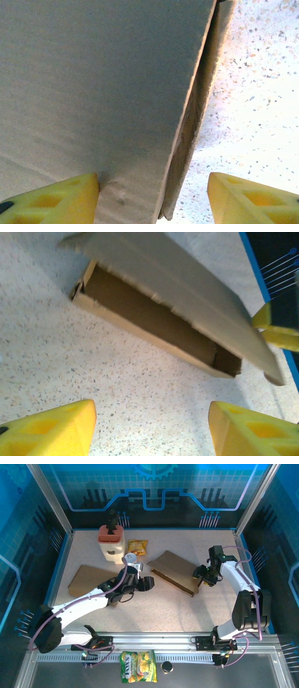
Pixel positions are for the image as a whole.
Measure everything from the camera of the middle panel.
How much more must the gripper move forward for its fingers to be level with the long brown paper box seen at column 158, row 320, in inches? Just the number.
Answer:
9
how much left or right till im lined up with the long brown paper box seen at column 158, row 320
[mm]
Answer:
right: 11
